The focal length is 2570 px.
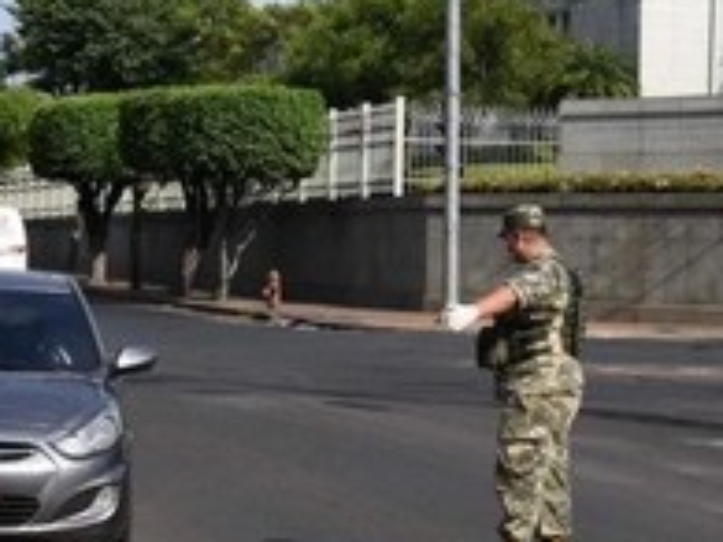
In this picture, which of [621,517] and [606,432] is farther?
[606,432]

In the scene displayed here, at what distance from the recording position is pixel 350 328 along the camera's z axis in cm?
4084

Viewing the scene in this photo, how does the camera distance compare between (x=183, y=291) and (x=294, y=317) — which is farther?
(x=183, y=291)

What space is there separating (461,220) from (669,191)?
4.02 m

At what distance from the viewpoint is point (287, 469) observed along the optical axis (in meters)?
17.0

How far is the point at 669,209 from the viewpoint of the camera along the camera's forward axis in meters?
42.7

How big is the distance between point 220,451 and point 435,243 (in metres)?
27.0

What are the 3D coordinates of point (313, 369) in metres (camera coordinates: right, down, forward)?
(-0.53, 1.08, 28.16)

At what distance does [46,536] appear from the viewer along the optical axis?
1183 cm

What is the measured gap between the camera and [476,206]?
1779 inches

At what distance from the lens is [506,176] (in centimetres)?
4612

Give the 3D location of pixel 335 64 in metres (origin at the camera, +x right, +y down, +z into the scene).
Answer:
(-0.70, -5.49, 68.65)

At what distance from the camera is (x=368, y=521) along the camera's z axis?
14156 mm

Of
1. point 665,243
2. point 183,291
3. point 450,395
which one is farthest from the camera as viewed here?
point 183,291

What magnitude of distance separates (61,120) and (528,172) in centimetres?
1427

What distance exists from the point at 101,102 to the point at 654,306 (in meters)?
17.5

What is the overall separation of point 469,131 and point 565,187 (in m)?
3.29

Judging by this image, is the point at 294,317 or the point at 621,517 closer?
the point at 621,517

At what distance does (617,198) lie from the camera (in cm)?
4323

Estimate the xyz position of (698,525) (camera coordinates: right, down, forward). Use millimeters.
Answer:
(1878, 1416, 14422)

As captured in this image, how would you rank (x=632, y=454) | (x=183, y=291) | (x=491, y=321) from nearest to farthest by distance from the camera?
(x=491, y=321) < (x=632, y=454) < (x=183, y=291)

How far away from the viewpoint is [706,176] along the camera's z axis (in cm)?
4283

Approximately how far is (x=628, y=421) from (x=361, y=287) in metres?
26.5
